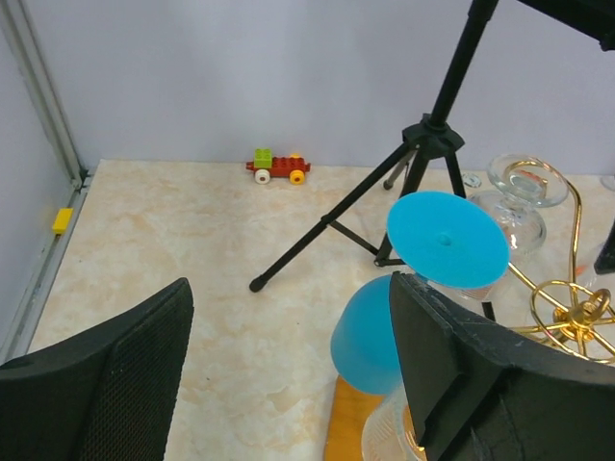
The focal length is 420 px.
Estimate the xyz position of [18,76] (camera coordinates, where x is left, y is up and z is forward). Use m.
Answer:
(0.428, 0.228, 0.597)

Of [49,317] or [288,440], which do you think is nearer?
[288,440]

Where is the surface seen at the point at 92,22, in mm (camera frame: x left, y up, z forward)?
(315, 305, 595)

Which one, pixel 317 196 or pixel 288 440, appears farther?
pixel 317 196

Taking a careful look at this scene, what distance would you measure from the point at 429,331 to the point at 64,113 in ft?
2.537

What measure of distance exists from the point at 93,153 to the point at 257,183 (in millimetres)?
311

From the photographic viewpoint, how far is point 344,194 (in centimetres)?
78.2

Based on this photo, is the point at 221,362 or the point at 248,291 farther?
the point at 248,291

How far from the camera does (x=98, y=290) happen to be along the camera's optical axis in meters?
0.587

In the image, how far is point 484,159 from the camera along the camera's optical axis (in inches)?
33.84

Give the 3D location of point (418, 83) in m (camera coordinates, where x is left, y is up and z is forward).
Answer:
(-0.190, 0.254, 0.720)

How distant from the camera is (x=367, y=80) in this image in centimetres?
70.7

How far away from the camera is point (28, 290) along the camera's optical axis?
0.604 m

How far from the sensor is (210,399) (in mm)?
506

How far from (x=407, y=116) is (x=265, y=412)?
55.7 centimetres

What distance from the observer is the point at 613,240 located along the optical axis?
1.482 feet

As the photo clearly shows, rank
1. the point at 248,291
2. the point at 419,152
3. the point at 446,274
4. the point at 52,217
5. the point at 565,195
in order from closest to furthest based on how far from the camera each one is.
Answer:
the point at 446,274
the point at 565,195
the point at 419,152
the point at 248,291
the point at 52,217

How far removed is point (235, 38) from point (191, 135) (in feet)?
0.649

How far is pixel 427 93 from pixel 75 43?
57.8 cm

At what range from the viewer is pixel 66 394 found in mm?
64

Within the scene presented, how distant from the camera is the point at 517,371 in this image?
0.222 feet

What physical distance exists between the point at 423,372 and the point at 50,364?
0.088 m

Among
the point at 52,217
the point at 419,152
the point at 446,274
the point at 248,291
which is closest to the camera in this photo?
the point at 446,274
